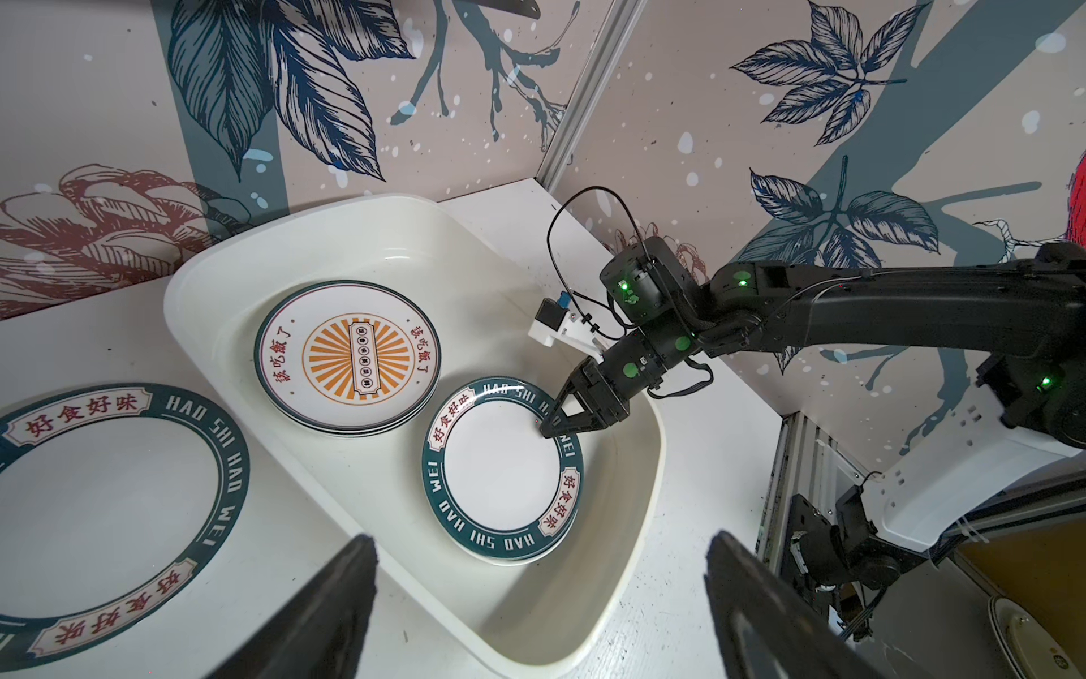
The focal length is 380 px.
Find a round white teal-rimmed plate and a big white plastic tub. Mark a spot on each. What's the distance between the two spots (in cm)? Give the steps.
Round white teal-rimmed plate: pixel (122, 460), depth ≈ 30.4 cm
Big white plastic tub: pixel (526, 616), depth ≈ 36.3 cm
Offset across the image ≈ 35.6 cm
Depth offset = 36.3 - 30.4 = 5.9 cm
Total distance = √(offset across the image² + depth offset²) = √(35.6² + 5.9²) = 36.1 cm
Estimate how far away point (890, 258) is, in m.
0.596
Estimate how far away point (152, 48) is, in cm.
30.5
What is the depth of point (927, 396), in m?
0.649
